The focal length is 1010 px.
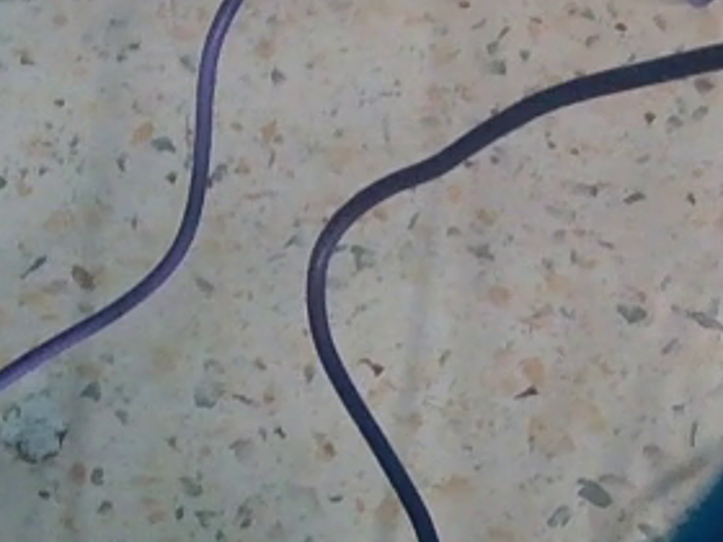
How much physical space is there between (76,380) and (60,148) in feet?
0.103

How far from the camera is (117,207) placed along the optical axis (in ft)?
0.443

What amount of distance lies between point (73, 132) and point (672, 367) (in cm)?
8.9

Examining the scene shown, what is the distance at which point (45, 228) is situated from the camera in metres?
0.133

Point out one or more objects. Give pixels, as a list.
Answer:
- dark blue wire (321, 329)

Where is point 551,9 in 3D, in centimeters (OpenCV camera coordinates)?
(3.0, -4.1, 15.4)

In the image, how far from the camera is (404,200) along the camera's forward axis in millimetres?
142

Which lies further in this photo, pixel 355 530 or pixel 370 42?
pixel 370 42

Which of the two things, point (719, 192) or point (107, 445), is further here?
point (719, 192)

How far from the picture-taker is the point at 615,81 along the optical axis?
153 millimetres

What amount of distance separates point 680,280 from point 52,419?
0.088 meters

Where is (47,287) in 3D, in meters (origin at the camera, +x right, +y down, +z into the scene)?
(-0.040, 0.002, 0.130)

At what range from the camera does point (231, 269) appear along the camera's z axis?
13.5 cm

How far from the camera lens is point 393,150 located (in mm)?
143

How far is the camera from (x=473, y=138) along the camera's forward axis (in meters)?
0.146

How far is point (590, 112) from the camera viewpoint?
0.493ft

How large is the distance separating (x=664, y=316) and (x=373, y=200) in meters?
0.045

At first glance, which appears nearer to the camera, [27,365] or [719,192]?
[27,365]
